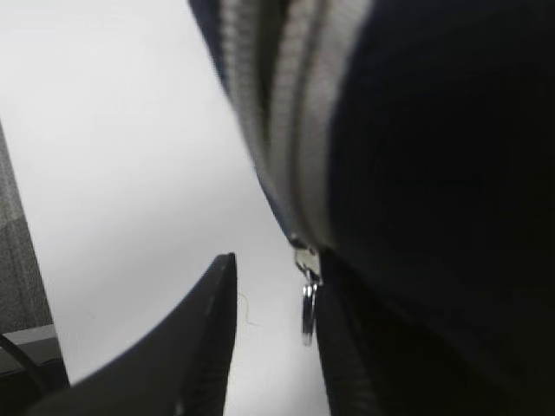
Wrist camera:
**Question:** Find the depth of the spot at (54, 110). I need it in cm. Round it.
**Answer:** 26

**Question:** For this image, determine the depth of the spot at (13, 151). I need it in cm. Round it.
**Answer:** 25

**Question:** Distance from camera to the spot at (22, 264): does it exceed 80 centimeters?
**Answer:** yes

**Question:** Guess how far the spot at (421, 369) is from the lens. I need it in cm. Round it.
**Answer:** 7

**Question:** I want to know how far the spot at (73, 122) is from the camera. I need it in cm. Round it.
**Answer:** 25

